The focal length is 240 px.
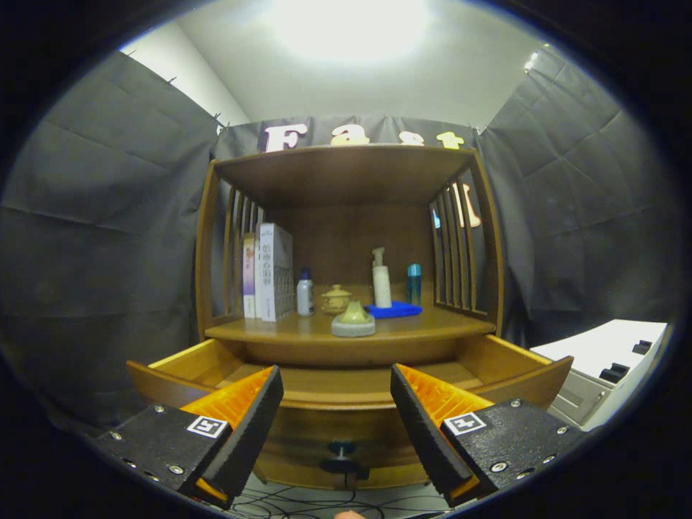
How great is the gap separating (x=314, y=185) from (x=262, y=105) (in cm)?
243.0

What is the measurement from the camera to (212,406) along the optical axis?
79 millimetres

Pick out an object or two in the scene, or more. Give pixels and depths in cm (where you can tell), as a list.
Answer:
- cabinet [347,238]: 72.0 cm
- countertop [414,328]: 40.2 cm
- small lidded pot [335,301]: 57.2 cm
- drawer knob [342,453]

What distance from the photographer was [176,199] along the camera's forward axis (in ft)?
2.906

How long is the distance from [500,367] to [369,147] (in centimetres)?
49.5

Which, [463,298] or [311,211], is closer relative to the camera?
[463,298]

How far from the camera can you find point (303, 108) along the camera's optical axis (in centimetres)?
208.1

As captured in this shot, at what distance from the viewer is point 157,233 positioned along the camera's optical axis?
77.4 centimetres

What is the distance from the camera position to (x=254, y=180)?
0.498 meters

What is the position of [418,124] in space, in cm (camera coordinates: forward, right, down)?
(134.6, 52.2, -109.6)

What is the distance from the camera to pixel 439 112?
6.191ft

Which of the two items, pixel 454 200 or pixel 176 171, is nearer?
pixel 454 200

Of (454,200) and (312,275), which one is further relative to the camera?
(312,275)

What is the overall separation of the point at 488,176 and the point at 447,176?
103.0 centimetres

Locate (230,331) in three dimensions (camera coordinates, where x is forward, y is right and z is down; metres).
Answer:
(0.371, -0.208, 0.149)

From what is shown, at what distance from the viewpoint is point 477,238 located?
3.637ft

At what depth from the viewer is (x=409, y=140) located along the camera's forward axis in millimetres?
1298

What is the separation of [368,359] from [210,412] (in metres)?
0.436
